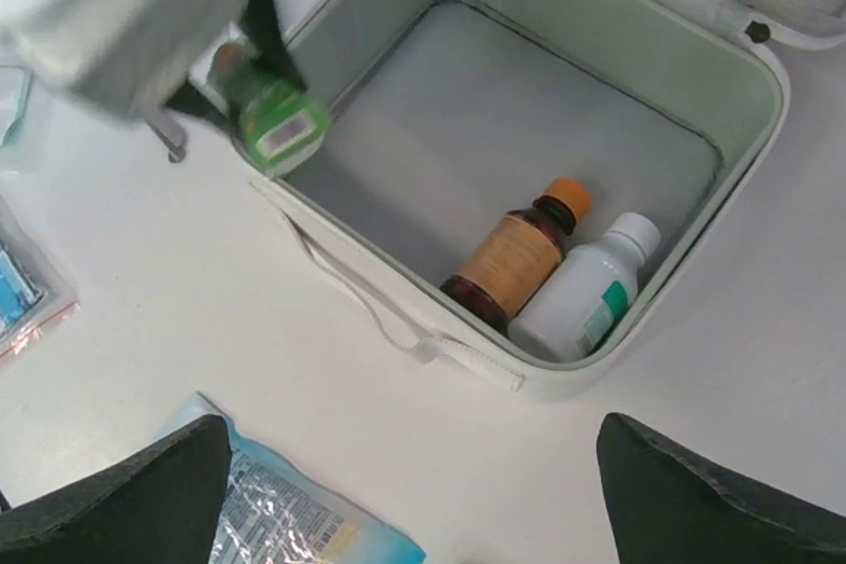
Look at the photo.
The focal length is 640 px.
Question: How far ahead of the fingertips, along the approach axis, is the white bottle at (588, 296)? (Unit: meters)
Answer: 0.161 meters

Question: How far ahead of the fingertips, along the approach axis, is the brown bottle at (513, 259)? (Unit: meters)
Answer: 0.184 meters

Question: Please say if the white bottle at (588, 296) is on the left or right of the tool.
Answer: right

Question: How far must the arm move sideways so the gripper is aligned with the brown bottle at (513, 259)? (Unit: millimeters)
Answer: 55 millimeters right

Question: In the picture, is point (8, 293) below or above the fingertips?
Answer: above

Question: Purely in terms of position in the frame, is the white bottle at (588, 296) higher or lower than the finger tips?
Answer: higher

